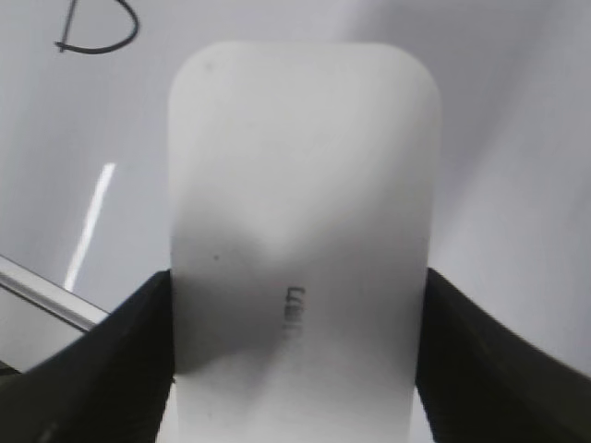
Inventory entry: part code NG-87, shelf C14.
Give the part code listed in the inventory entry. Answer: The part code is NG-87.
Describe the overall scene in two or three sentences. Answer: A smooth, pale grey-white object with rounded corners fills the middle of the view, with a small dark mark on its face. Dark, blurry gripper fingers are visible on either side of it near the bottom. Behind it is a plain greyish surface with a thin dark curved line at the upper left and a light strip at the lower left.
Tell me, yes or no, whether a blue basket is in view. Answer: No, there is no blue basket in view.
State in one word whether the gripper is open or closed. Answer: Open
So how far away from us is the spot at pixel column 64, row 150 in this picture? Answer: 28.7 cm from the camera.
